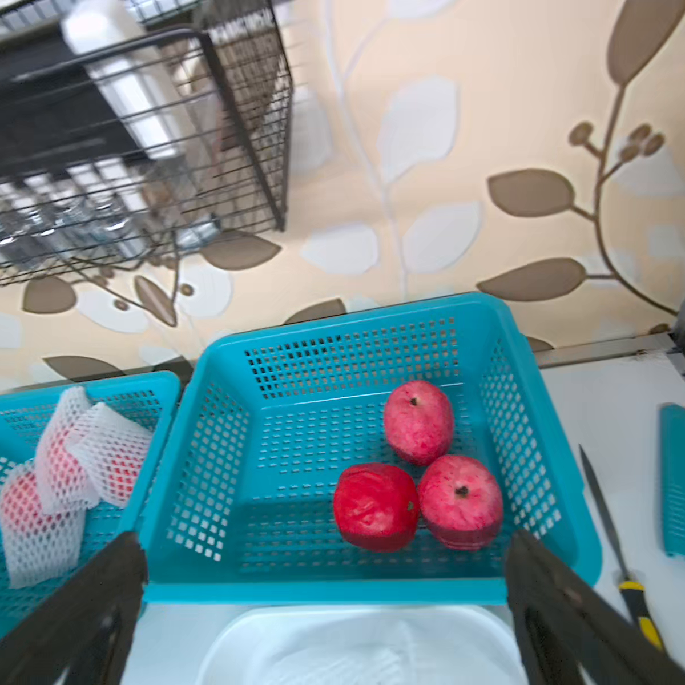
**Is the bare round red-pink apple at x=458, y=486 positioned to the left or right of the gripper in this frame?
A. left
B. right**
B. right

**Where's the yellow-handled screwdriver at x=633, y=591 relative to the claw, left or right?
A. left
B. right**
B. right

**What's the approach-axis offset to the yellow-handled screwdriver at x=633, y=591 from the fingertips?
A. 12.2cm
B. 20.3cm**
A. 12.2cm

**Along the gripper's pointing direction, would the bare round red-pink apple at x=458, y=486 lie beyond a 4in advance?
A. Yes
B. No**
A. Yes

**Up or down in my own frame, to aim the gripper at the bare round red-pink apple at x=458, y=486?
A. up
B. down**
B. down

